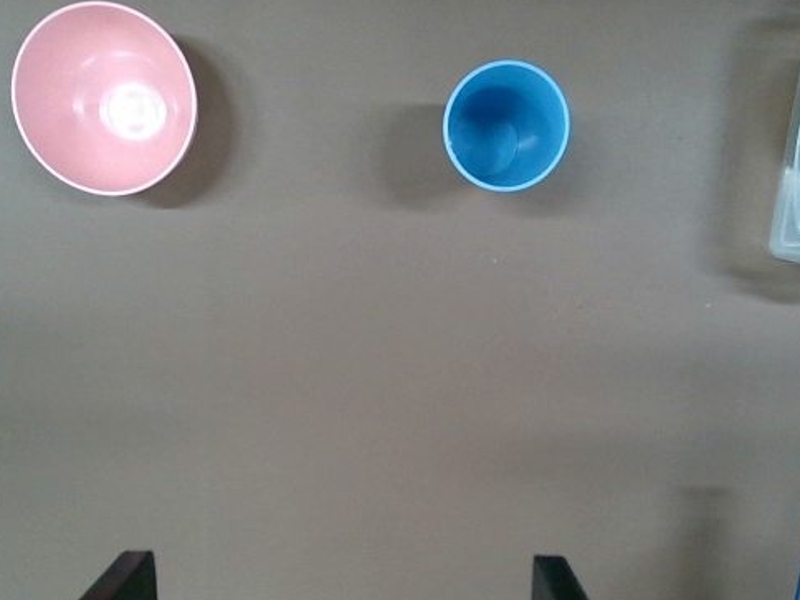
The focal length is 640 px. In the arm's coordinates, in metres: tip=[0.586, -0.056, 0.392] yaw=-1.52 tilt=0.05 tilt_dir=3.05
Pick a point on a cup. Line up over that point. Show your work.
Cup: pixel (508, 119)
Going straight down, the gripper lands at: (378, 330)
Offset right in the picture ≈ 0.106 m
Offset up in the picture ≈ 0.171 m
Picture right, in the arm's axes = (cos(yaw), sin(yaw)) = (cos(-1.52), sin(-1.52)) = (0.051, -0.999)
Picture up, in the arm's axes = (-sin(yaw), cos(yaw)) = (0.999, 0.051)
Move = offset right × picture right + offset up × picture up = 0.106 × (0.051, -0.999) + 0.171 × (0.999, 0.051) = (0.176, -0.097) m
Target = tip + move = (0.586, -0.056) + (0.176, -0.097) = (0.762, -0.153) m
Distance to move = √(0.176² + (-0.097)²) = 0.201 m
Lined up before the move (within 0.02 m)? 0.201 ≥ 0.02, so no
